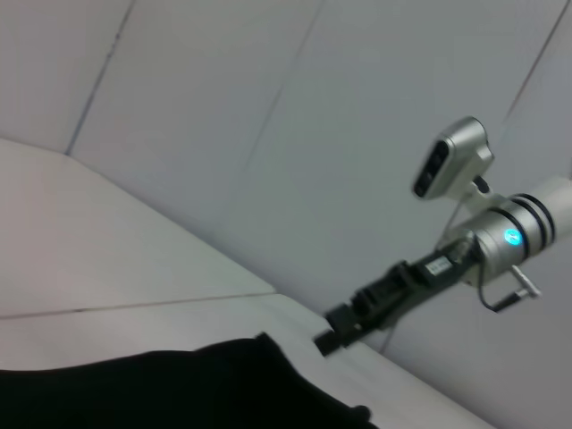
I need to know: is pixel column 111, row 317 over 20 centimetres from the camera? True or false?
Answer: True
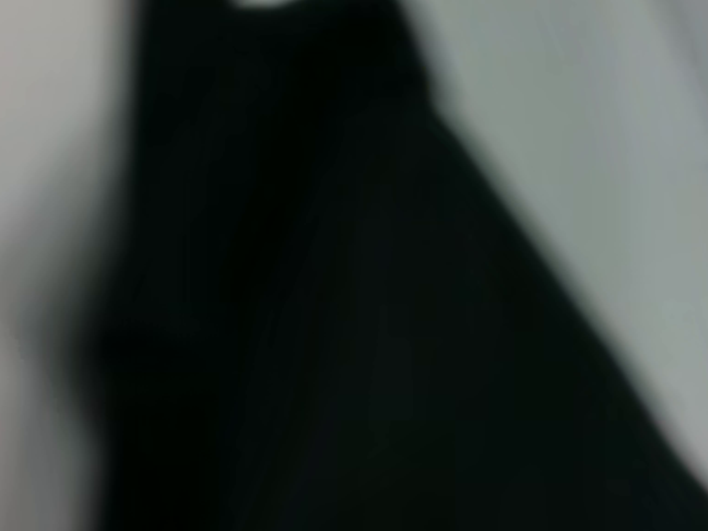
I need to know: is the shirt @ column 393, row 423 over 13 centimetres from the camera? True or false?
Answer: True
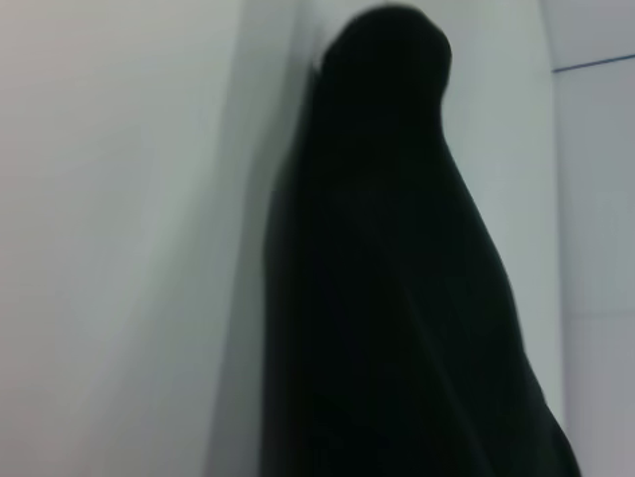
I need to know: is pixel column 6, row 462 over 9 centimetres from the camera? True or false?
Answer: True
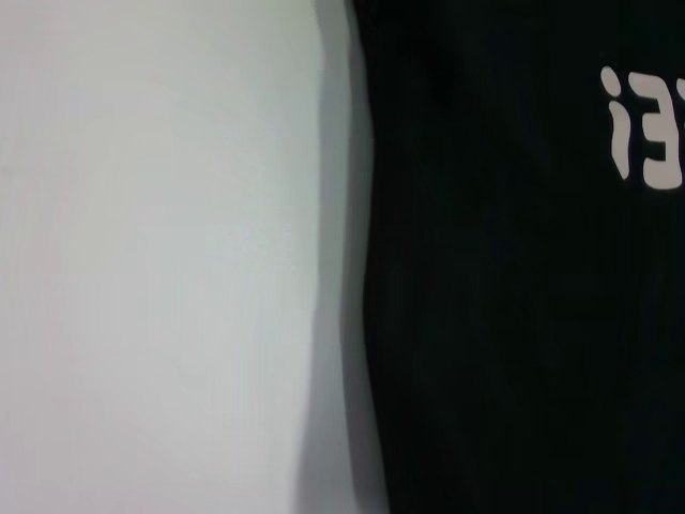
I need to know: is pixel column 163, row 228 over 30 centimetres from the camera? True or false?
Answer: False
